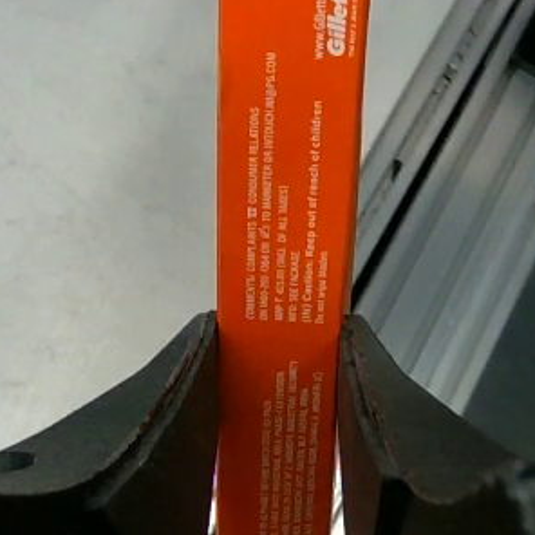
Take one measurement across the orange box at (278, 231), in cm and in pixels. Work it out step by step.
Physical size ≈ 2.4 cm
Endpoints: (219, 228), (352, 235)
Size in the image = √((352 - 219)² + (235 - 228)²) = 133 px
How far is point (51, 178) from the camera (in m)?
0.45
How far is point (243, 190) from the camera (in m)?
0.13
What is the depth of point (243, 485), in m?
0.14
